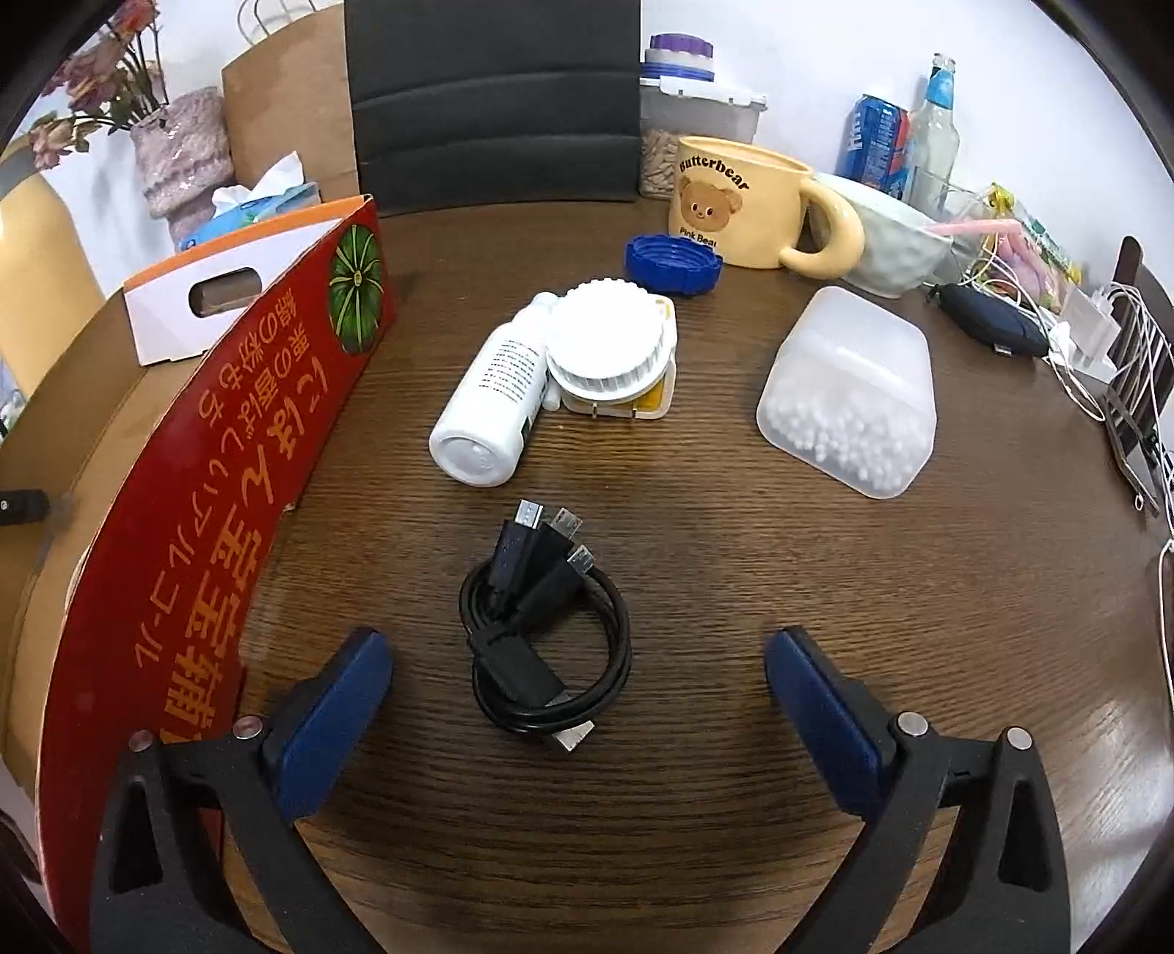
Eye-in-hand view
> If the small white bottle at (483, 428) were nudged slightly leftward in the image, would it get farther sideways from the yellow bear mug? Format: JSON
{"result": "yes"}
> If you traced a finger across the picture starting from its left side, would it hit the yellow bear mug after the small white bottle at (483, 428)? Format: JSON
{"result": "yes"}
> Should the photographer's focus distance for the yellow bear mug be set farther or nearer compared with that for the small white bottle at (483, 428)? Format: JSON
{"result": "farther"}
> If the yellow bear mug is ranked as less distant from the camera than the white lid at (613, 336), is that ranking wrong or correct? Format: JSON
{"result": "wrong"}
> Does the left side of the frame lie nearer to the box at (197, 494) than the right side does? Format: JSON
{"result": "yes"}
